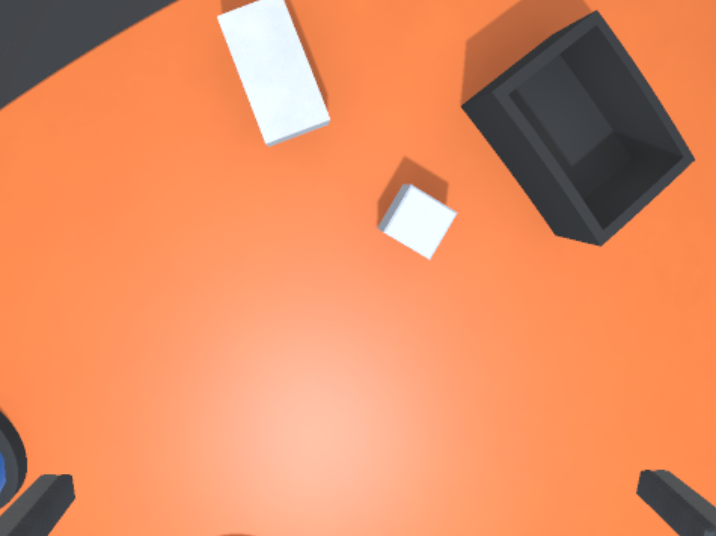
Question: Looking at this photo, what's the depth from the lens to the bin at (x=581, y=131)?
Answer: about 39.2 cm

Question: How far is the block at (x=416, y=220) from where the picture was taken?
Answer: about 36.1 cm

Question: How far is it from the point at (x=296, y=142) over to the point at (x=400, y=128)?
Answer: about 6.6 cm

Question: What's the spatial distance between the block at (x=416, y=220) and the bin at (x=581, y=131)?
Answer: about 13.7 cm

